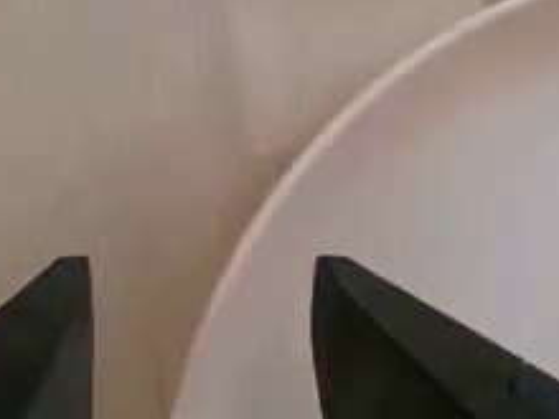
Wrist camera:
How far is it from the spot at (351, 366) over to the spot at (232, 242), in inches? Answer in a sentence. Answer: Going straight from the spot at (351, 366) to the spot at (232, 242) covers 1.9 in.
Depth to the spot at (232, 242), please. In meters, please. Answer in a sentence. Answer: Seen from the camera, the spot at (232, 242) lies at a depth of 0.141 m.
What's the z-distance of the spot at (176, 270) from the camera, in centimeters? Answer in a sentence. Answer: The spot at (176, 270) appears at a camera distance of 13.9 cm.
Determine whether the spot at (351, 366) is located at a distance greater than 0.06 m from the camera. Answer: yes
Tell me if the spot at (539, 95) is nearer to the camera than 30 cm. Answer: yes
